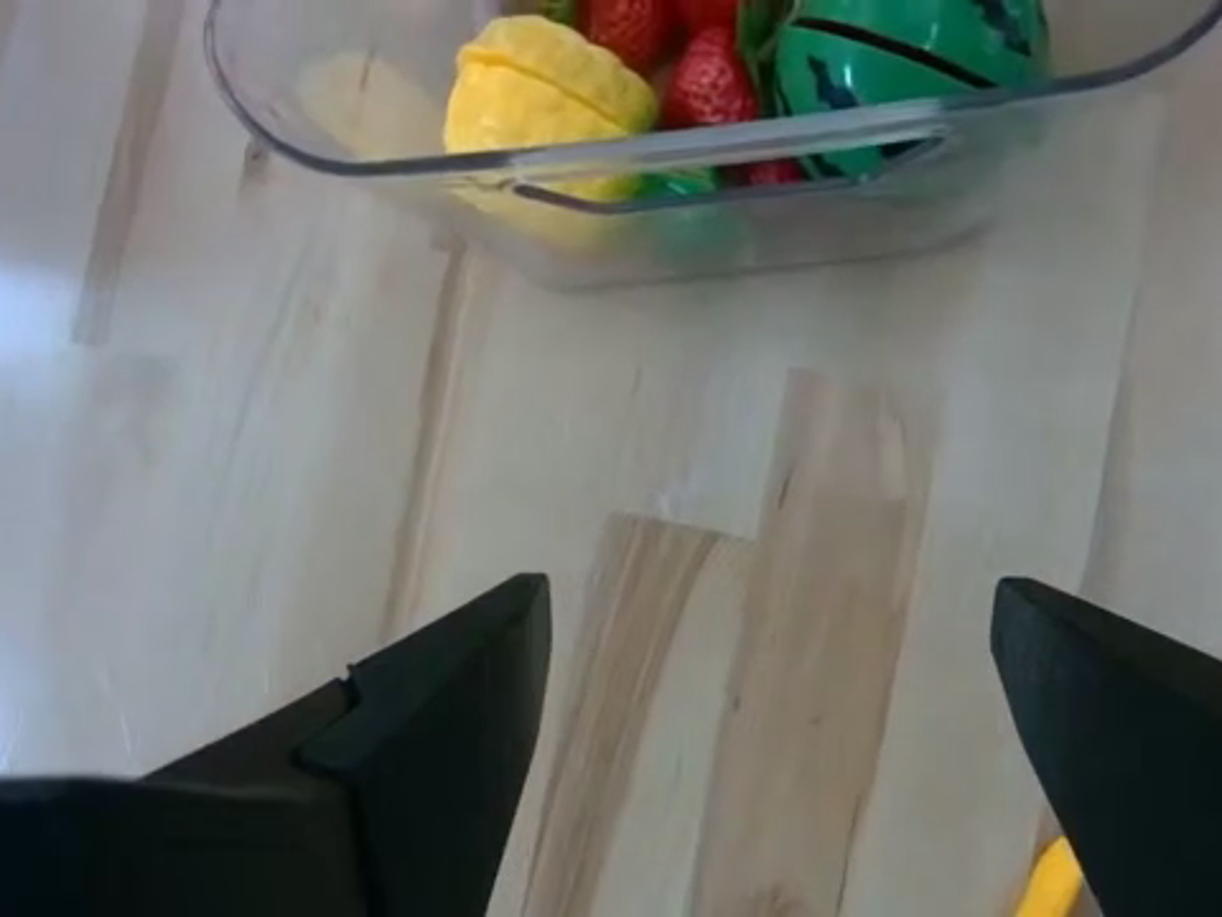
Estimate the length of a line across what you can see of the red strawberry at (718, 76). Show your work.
Actual size ≈ 2.0 cm
Opposite edges: (670, 80), (748, 74)
Apparent size = sqrt((748 - 670)^2 + (80 - 74)^2) = 78 px
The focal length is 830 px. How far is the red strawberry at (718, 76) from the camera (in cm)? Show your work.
Depth = focal length * actual size / apparent size = 830 * 2.0 / 78 = 21.3 cm
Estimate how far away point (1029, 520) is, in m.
0.221
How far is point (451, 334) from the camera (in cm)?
24.1
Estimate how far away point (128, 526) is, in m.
0.248
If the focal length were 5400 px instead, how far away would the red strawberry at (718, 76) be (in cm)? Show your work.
Depth = focal length * actual size / apparent size = 5400 * 2.0 / 78 = 138.5 cm
